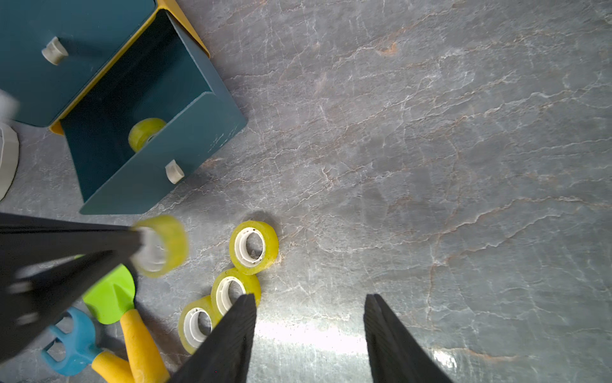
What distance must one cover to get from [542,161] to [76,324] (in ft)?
1.656

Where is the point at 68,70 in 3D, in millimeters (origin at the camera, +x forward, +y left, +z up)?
(212, 237, 107)

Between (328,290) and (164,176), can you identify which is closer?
(328,290)

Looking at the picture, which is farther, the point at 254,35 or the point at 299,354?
the point at 254,35

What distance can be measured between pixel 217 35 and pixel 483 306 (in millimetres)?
407

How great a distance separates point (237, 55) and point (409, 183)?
0.257m

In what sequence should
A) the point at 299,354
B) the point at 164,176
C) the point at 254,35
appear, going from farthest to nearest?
the point at 254,35
the point at 164,176
the point at 299,354

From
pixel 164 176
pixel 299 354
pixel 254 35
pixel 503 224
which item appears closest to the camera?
pixel 503 224

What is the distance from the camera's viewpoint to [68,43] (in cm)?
19.8

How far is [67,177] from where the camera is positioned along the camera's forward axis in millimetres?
337

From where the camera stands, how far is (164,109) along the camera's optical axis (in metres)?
0.296

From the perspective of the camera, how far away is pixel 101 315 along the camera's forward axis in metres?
0.269

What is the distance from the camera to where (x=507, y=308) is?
0.167 meters

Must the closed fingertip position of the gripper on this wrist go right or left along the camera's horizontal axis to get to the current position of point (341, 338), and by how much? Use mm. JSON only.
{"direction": "right", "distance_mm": 31}

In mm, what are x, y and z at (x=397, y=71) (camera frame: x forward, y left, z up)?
(219, -93, 110)

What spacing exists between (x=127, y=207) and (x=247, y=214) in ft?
0.479

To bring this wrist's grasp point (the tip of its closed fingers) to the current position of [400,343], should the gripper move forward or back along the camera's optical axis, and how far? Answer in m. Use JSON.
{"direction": "back", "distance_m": 0.029}

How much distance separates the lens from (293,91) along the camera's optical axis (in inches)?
9.80

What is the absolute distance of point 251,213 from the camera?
0.240m

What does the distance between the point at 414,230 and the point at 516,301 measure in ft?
0.278

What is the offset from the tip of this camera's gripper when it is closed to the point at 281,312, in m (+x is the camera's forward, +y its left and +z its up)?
(0.118, 0.026, -0.067)

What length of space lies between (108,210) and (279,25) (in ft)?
0.935

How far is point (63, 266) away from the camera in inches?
4.89

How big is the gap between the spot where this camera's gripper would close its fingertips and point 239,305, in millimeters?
30

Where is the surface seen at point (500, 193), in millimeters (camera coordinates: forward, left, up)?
(180, -162, -6)

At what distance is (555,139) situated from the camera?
0.576 feet

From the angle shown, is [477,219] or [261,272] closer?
[477,219]
